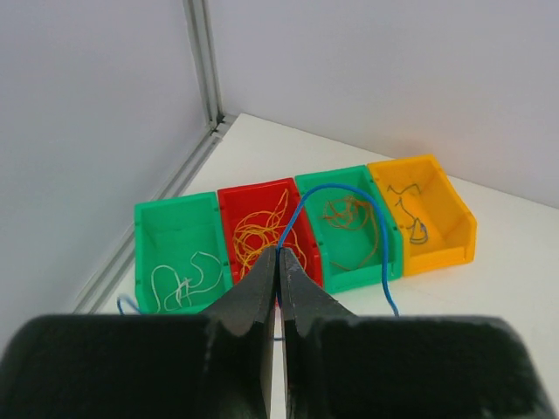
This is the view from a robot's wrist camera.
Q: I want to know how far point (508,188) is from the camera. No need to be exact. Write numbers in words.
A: six hundred twenty-two millimetres
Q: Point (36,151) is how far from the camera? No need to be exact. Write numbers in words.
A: three hundred ninety-six millimetres
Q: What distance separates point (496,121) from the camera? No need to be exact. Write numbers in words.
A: five hundred thirty-five millimetres
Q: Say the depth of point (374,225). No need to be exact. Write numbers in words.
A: five hundred thirty-eight millimetres
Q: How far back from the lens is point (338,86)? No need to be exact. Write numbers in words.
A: five hundred ninety-six millimetres
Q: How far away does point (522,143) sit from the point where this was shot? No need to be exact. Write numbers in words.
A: five hundred forty-seven millimetres
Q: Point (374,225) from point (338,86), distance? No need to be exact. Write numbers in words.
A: two hundred fifty-one millimetres
